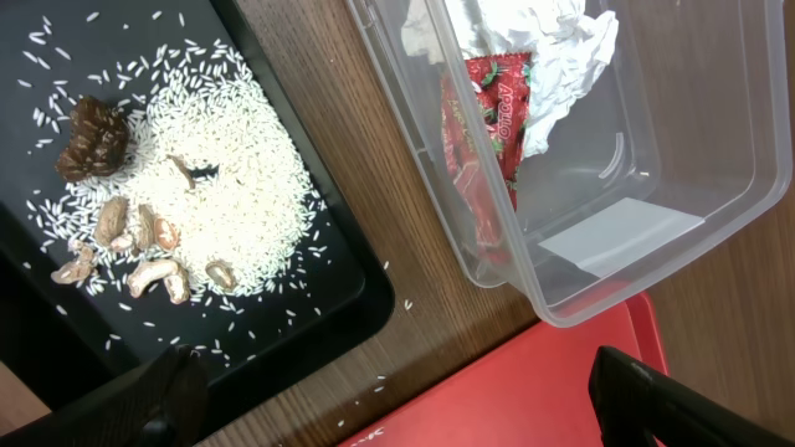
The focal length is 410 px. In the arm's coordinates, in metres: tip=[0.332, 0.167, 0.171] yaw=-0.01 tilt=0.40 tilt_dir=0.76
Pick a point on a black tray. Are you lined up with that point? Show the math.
Black tray: pixel (349, 287)
Where the gripper would land: (318, 228)
Error right in the picture ≈ 0.020 m
Error up in the picture ≈ -0.044 m
Picture right, in the arm's axes = (cos(yaw), sin(yaw)) = (cos(-0.01), sin(-0.01)) = (1.000, -0.010)
Picture up, in the arm's axes = (-sin(yaw), cos(yaw)) = (0.010, 1.000)
Move = error right · picture right + error up · picture up = 0.020 · (1.000, -0.010) + (-0.044) · (0.010, 1.000) = (0.020, -0.044) m
Target = tip + move = (0.332, 0.167) + (0.020, -0.044) = (0.352, 0.123) m
Distance to move = √(0.020² + (-0.044)²) = 0.048 m
Lined up (within 0.02 m)? 0.048 ≥ 0.02, so no
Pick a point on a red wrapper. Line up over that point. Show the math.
Red wrapper: pixel (498, 72)
Where the gripper would land: (318, 228)
Error right in the picture ≈ 0.111 m
Error up in the picture ≈ 0.099 m
Picture right, in the arm's axes = (cos(yaw), sin(yaw)) = (cos(-0.01), sin(-0.01)) = (1.000, -0.010)
Picture up, in the arm's axes = (-sin(yaw), cos(yaw)) = (0.010, 1.000)
Move = error right · picture right + error up · picture up = 0.111 · (1.000, -0.010) + 0.099 · (0.010, 1.000) = (0.112, 0.098) m
Target = tip + move = (0.332, 0.167) + (0.112, 0.098) = (0.444, 0.265) m
Distance to move = √(0.112² + 0.098²) = 0.149 m
Lined up before the move (within 0.02 m)? 0.149 ≥ 0.02, so no
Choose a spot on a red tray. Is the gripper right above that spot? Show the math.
Red tray: pixel (512, 401)
Where the gripper would land: (318, 228)
Error right in the picture ≈ 0.160 m
Error up in the picture ≈ -0.160 m
Picture right, in the arm's axes = (cos(yaw), sin(yaw)) = (cos(-0.01), sin(-0.01)) = (1.000, -0.010)
Picture up, in the arm's axes = (-sin(yaw), cos(yaw)) = (0.010, 1.000)
Move = error right · picture right + error up · picture up = 0.160 · (1.000, -0.010) + (-0.160) · (0.010, 1.000) = (0.158, -0.162) m
Target = tip + move = (0.332, 0.167) + (0.158, -0.162) = (0.490, 0.005) m
Distance to move = √(0.158² + (-0.162)²) = 0.226 m
Lined up (within 0.02 m)? 0.226 ≥ 0.02, so no
